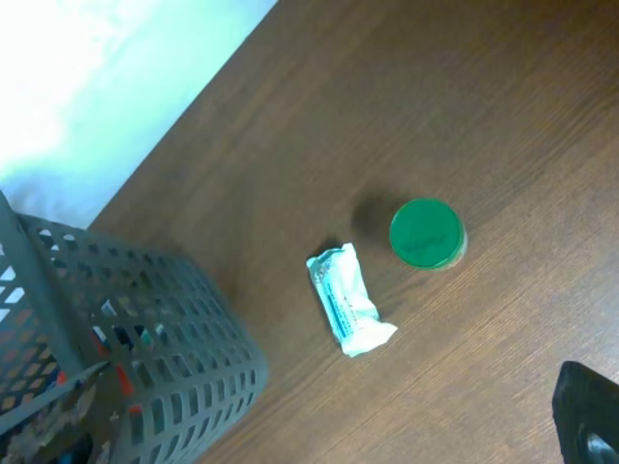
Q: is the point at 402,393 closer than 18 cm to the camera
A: no
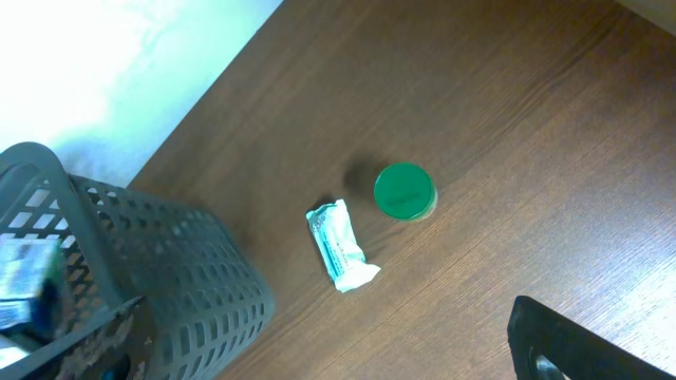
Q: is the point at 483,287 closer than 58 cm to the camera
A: yes
